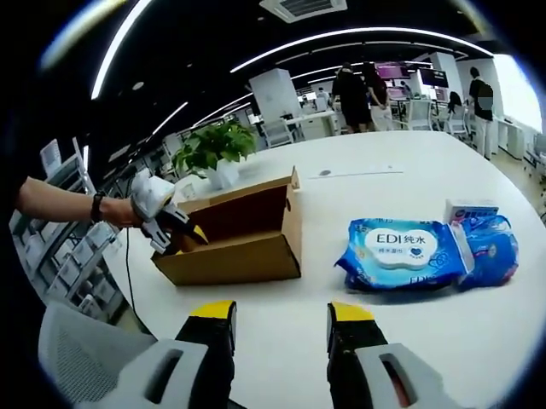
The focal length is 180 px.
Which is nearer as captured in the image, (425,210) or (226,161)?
(425,210)

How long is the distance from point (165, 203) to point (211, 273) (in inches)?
5.84

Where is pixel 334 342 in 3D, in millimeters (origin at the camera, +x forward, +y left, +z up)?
(68, -25, -59)

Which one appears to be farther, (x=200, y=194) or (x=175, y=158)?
(x=200, y=194)

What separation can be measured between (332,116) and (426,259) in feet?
11.19

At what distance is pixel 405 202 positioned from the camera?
1.044ft

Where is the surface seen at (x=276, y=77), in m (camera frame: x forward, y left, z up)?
(4.147, 0.137, 4.228)

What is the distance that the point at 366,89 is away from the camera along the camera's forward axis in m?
1.94

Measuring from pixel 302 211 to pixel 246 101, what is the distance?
5.91 meters

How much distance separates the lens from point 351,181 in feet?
1.52

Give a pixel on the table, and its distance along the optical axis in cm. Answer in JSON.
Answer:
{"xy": [385, 188], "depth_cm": 38.3}

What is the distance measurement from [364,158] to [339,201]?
0.945 ft

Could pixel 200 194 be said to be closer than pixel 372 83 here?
Yes

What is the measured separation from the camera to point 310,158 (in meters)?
0.74

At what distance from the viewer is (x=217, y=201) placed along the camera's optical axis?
547 millimetres

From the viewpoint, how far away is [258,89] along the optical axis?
14.580ft

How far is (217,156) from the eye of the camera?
66.3 centimetres

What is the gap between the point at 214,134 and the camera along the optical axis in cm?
63.3
